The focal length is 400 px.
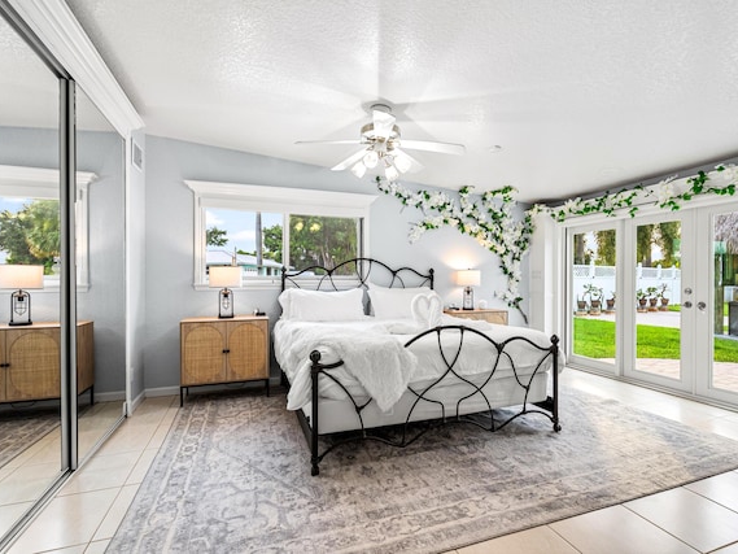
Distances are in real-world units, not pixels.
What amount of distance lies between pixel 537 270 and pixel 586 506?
405 cm

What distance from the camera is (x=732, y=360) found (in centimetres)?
364

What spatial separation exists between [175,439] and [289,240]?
241cm

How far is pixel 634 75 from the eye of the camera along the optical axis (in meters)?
2.34

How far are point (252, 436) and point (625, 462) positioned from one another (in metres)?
2.57

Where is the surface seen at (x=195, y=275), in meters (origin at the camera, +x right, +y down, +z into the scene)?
(-1.82, -0.01, 4.25)

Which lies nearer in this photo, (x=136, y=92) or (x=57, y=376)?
(x=57, y=376)

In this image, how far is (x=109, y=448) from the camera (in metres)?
2.81

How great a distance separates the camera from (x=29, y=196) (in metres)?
1.99

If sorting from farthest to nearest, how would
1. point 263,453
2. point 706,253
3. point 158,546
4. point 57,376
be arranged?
point 706,253 → point 263,453 → point 57,376 → point 158,546

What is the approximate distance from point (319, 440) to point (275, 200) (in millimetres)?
2755

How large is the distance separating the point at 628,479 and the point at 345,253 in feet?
11.6

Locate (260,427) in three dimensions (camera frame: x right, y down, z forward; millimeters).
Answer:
(-858, 1194, 3176)

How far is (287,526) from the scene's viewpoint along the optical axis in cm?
190

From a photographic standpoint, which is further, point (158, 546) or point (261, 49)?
point (261, 49)

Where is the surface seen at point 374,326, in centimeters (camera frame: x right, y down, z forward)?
(5, 43, 341)

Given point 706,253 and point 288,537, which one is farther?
point 706,253

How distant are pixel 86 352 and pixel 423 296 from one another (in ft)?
7.72

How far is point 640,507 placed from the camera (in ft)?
6.52

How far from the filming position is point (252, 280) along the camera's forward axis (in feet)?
14.7

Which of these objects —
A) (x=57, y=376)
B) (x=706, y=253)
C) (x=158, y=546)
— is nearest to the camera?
(x=158, y=546)

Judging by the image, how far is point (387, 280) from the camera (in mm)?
4994

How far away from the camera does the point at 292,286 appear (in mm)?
4576
